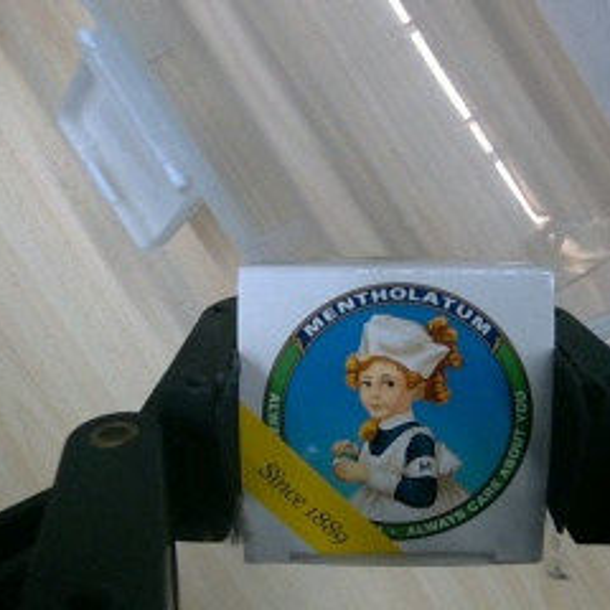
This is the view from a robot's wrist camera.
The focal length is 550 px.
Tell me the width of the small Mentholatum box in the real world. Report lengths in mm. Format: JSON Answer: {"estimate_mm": 46}
